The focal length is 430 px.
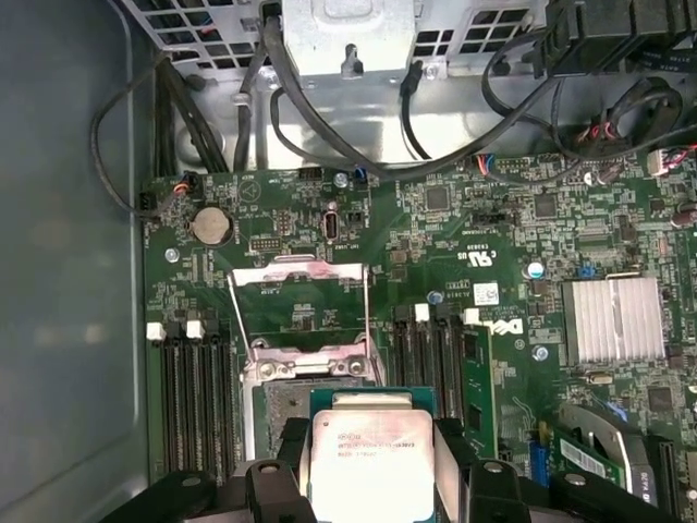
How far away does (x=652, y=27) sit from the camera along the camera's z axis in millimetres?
163

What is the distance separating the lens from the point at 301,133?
253 mm

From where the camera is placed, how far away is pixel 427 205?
0.23 meters

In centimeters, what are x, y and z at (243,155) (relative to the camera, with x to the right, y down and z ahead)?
(-6.0, -6.5, 25.1)

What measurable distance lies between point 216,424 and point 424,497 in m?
0.13

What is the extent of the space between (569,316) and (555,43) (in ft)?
0.43

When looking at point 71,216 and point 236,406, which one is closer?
point 71,216

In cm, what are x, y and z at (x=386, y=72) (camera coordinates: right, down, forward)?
(1.5, -7.2, 15.9)

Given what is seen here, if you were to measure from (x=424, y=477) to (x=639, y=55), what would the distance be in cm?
18.8

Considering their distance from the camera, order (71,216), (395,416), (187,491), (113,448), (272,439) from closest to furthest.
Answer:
(187,491) → (395,416) → (71,216) → (113,448) → (272,439)

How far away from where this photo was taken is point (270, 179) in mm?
238

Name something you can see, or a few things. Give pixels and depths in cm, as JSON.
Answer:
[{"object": "cpu cover", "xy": [314, 268], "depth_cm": 23.1}]

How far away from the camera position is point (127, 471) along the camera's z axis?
21.3 centimetres

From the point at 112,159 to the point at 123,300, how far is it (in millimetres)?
71

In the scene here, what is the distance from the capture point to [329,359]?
0.22 metres

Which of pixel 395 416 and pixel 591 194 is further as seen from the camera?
pixel 591 194

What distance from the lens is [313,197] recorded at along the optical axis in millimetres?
236

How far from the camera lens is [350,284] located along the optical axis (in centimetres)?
23.2
